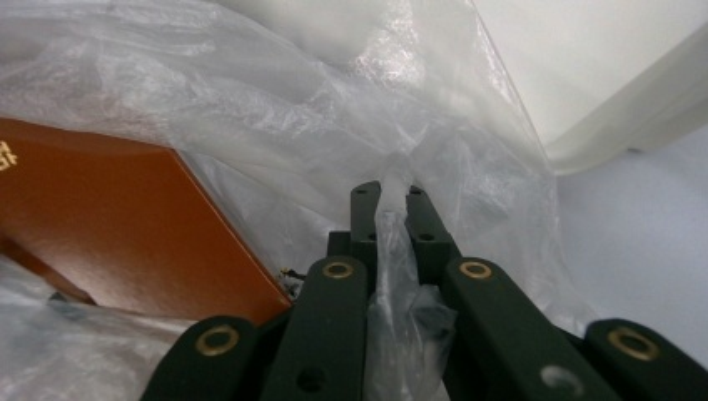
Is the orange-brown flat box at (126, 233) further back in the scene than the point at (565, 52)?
no
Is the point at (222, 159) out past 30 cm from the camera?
no
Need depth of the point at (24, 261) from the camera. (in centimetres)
10.0 cm.
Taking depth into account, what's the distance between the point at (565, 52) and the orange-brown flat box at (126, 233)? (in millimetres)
My estimate is 171 mm.
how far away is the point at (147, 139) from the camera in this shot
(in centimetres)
11.7 cm or so.
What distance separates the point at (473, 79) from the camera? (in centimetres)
Somewhere near 13.2 cm.
